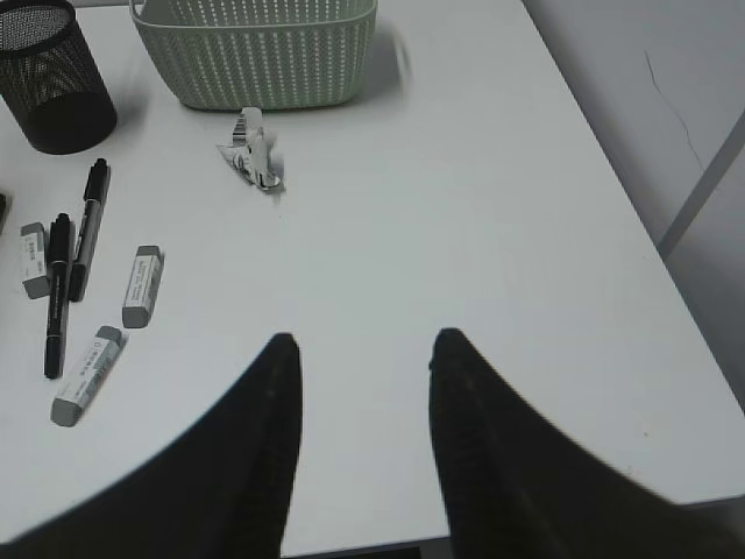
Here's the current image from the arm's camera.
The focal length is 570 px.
(1) To aim the TCP right at the basket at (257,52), is that up or down in the image?
Solution: up
(2) To aim the TCP right at the pen holder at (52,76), is that up or down in the image?
Solution: up
(3) Give me the side offset to the pen holder, measured from the fingertips.
Solution: left 22.7 centimeters
(4) Say whether the arm needs to shift left or right to align with the basket.
Solution: left
(5) Could you tell me how far to the left or right the waste paper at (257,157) is from the fingers?
Solution: left 8.0 centimeters
(6) How far ahead of the fingertips is the pen holder, measured along the gripper's pointing direction?
Solution: approx. 34.9 centimeters
